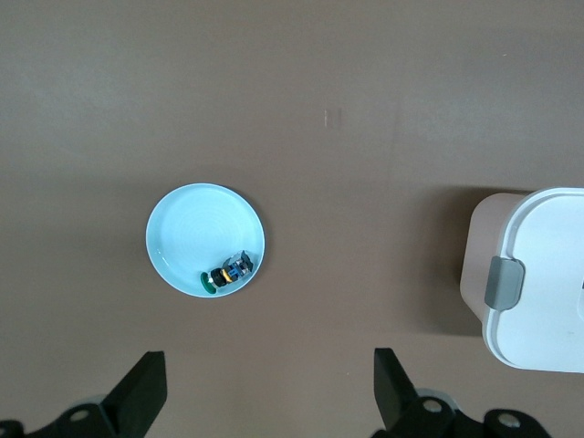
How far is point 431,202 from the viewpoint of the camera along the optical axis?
55.8 centimetres

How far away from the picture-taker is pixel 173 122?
20.97 inches

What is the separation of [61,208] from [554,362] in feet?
2.403

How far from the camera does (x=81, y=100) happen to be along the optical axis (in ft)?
1.726

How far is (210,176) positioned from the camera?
550 millimetres

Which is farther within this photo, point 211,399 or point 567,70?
point 211,399

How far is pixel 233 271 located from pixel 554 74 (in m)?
0.562

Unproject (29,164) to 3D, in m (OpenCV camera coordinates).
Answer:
(-0.414, -0.091, 0.547)

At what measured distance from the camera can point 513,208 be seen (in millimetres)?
400

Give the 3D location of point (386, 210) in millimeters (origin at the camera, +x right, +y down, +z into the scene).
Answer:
(145, -20, 561)

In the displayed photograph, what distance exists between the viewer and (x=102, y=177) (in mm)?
551

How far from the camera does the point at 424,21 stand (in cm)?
50.0

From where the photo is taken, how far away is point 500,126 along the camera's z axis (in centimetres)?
53.2

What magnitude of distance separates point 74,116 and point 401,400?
0.598m

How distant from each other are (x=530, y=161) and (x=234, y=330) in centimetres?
55.0

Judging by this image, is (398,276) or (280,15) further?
(398,276)

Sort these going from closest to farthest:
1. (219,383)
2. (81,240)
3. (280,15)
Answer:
(280,15) → (81,240) → (219,383)

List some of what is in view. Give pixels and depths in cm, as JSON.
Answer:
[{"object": "light blue plate", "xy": [196, 229], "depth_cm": 57.0}, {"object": "white box", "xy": [547, 275], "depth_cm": 40.8}]
